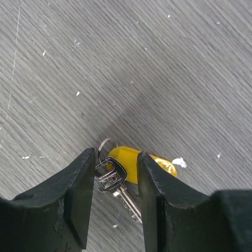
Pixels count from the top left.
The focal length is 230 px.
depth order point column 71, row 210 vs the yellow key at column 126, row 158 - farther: the yellow key at column 126, row 158
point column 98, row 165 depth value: 15.2 centimeters
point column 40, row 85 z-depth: 15.0 centimeters
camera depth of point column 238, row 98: 15.5 centimeters
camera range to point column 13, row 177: 15.3 centimeters
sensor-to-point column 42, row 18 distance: 14.7 centimeters
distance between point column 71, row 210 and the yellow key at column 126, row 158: 8.0 centimeters
